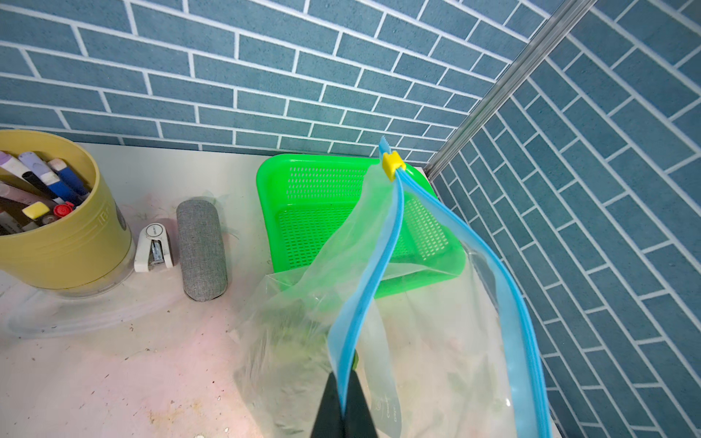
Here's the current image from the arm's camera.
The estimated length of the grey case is 6.2 inches.
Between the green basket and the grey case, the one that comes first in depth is the grey case.
